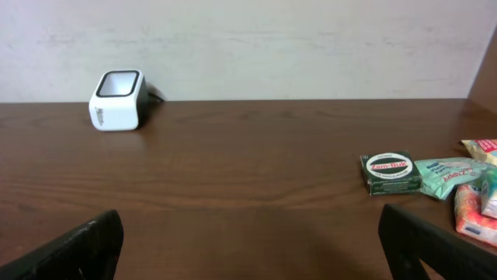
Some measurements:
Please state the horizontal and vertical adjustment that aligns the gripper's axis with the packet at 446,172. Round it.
It's 0.27 m right and 0.11 m down in the gripper's frame.
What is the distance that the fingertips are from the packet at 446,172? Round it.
Roughly 0.36 m.
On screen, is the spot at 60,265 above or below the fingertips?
In the photo, the spot at 60,265 is below the fingertips.
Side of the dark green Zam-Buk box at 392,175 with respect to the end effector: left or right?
From what I can see, right.
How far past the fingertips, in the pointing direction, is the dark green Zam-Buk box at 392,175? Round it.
0.21 m ahead.
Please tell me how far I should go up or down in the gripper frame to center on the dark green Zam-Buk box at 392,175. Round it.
Shift 0.11 m down.
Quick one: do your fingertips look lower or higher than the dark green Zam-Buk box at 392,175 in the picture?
The fingertips are lower in the picture.
